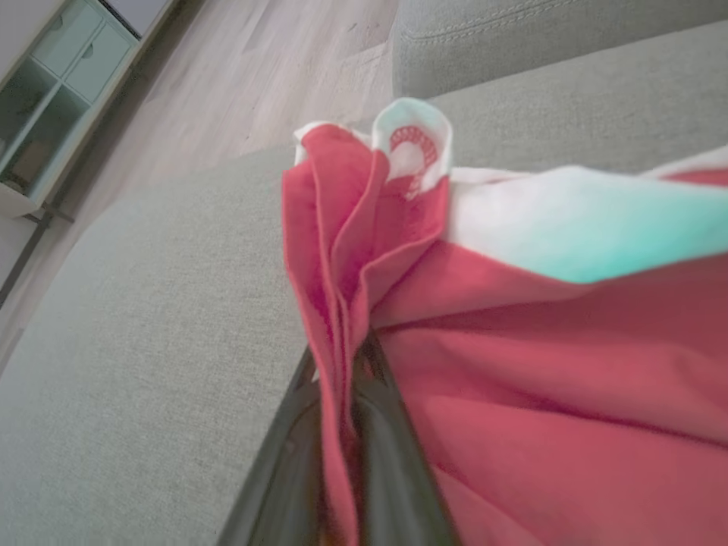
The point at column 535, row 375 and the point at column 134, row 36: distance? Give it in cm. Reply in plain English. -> I get 245.6 centimeters.
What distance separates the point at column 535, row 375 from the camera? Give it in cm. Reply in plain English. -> I'd estimate 10.8 centimeters.
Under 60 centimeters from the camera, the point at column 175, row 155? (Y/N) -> N
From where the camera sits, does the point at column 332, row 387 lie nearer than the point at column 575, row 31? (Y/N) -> Y
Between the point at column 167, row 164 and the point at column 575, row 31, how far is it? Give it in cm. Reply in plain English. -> I'd say 141.7 centimeters.
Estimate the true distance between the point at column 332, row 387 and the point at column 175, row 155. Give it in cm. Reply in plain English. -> Roughly 156.0 centimeters.
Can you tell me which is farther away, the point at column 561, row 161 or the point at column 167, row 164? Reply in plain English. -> The farther one is the point at column 167, row 164.
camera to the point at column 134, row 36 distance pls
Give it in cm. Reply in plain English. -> The camera is 186.0 centimeters from the point at column 134, row 36.
